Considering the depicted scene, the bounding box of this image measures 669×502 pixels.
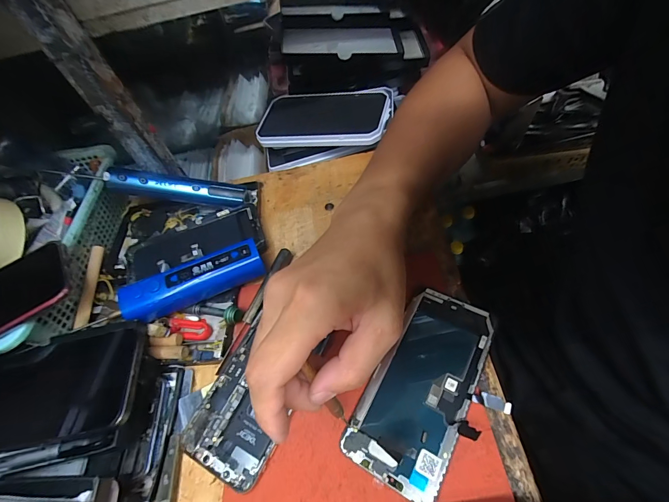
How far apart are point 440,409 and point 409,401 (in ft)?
0.07

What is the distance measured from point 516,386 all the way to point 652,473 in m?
0.12

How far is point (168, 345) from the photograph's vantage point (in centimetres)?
30.6

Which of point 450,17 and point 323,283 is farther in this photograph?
point 450,17

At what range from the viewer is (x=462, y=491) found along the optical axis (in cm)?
22.6

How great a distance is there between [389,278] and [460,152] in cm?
17.5

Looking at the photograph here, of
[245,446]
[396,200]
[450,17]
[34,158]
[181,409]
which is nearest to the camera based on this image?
[396,200]

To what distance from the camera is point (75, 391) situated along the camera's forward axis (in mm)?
429

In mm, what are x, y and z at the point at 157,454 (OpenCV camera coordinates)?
(-146, 168, 276)

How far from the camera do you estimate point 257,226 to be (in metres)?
0.38

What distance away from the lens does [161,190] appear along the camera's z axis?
38.1cm

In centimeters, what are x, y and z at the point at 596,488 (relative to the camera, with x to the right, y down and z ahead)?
(24.6, 22.2, 31.2)

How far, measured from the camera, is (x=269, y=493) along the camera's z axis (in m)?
0.24

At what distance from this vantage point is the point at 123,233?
1.376ft

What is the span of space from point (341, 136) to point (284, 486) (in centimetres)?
36.4

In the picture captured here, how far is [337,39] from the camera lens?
49.9cm

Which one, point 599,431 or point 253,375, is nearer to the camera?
point 253,375

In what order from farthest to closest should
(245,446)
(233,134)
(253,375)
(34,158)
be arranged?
(233,134)
(34,158)
(245,446)
(253,375)

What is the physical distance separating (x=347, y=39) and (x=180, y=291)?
0.43 metres

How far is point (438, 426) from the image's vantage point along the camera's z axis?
24.8 cm

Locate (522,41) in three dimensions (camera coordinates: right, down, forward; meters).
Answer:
(0.155, -0.172, 0.275)

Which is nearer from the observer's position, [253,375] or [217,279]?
[253,375]

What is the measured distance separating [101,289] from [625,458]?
0.55 metres
